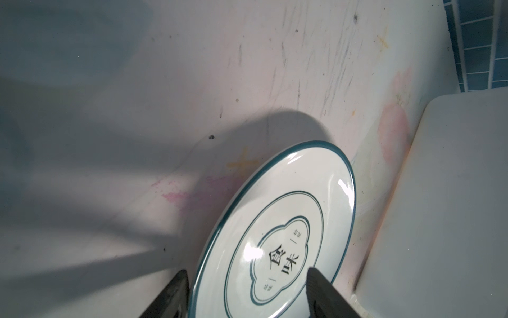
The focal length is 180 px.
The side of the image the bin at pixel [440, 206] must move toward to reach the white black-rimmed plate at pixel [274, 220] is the left.
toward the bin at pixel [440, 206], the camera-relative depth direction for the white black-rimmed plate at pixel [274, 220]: farther
